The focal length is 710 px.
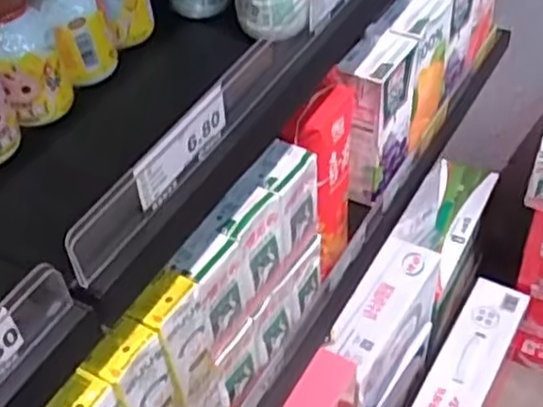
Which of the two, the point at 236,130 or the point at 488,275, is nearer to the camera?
the point at 236,130

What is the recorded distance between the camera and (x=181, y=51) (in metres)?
0.577

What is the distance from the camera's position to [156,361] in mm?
514

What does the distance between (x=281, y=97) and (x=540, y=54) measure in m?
1.048

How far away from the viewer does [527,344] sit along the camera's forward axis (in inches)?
58.56

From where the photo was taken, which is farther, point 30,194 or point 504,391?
point 504,391

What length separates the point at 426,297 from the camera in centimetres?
112.1

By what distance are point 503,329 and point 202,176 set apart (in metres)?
1.021

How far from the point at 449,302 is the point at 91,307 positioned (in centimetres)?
114.9

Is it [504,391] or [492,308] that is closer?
[492,308]

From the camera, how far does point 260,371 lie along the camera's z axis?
72.3 cm

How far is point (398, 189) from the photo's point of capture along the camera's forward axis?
938mm

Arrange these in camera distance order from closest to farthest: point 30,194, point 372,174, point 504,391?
1. point 30,194
2. point 372,174
3. point 504,391

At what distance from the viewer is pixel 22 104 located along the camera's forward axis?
0.474 m

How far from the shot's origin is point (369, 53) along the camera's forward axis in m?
0.830

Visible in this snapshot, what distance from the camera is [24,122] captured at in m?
0.483

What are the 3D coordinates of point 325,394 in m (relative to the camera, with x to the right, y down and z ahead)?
(0.068, 0.240, 0.889)

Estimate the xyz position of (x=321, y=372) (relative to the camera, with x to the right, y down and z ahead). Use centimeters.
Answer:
(6.3, 21.3, 89.0)

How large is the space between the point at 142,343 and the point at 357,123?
0.435 meters

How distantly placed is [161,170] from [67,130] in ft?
0.376

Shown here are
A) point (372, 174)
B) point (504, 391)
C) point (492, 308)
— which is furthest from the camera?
point (504, 391)

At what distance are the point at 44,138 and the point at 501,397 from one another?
50.38 inches

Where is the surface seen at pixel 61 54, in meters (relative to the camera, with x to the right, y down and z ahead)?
(-0.145, -0.103, 0.494)
